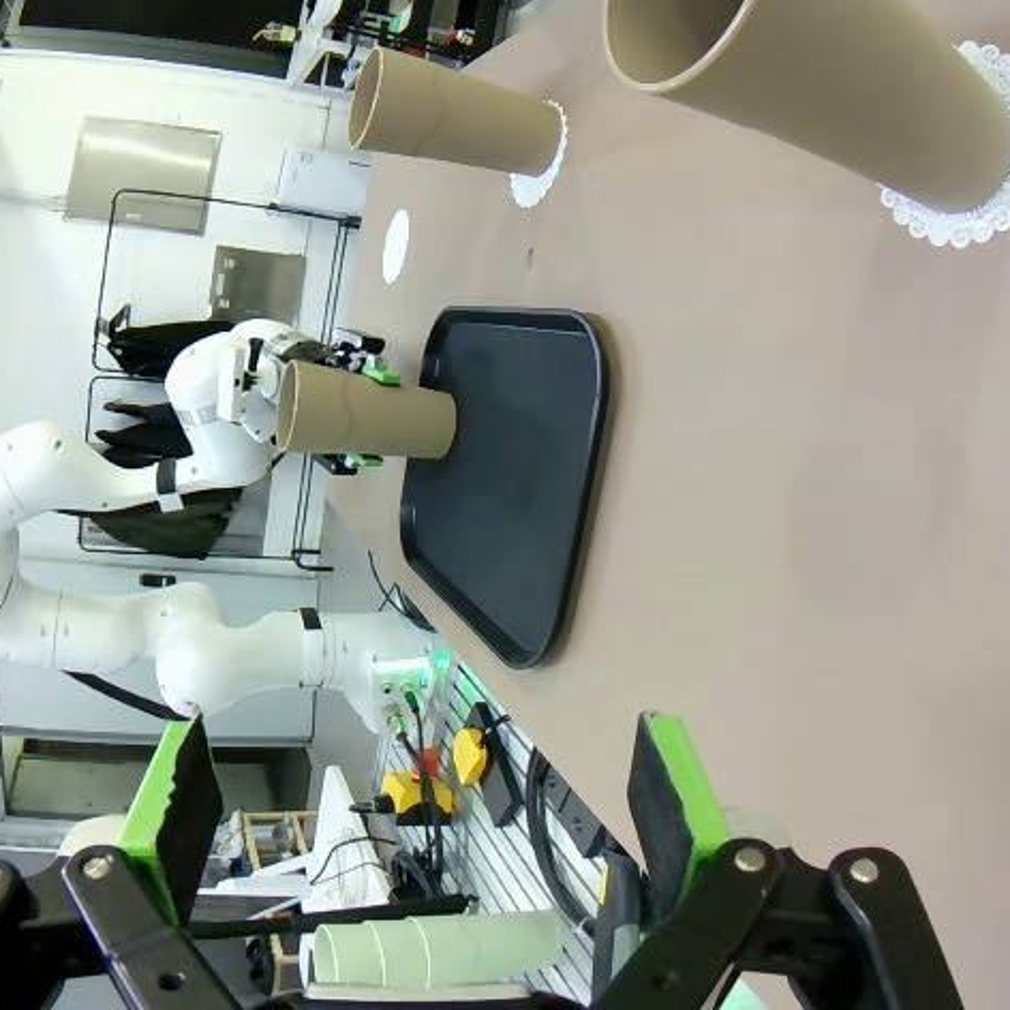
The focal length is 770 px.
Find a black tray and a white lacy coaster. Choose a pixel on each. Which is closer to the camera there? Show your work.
Black tray: pixel (493, 516), depth ≈ 64.6 cm
White lacy coaster: pixel (940, 227), depth ≈ 25.2 cm
Depths: 25.2 < 64.6
Closer to the camera: white lacy coaster
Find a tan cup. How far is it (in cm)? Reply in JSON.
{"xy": [416, 110], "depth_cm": 52.3}
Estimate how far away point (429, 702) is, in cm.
106.3
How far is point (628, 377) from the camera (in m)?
0.474
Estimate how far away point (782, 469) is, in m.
0.346
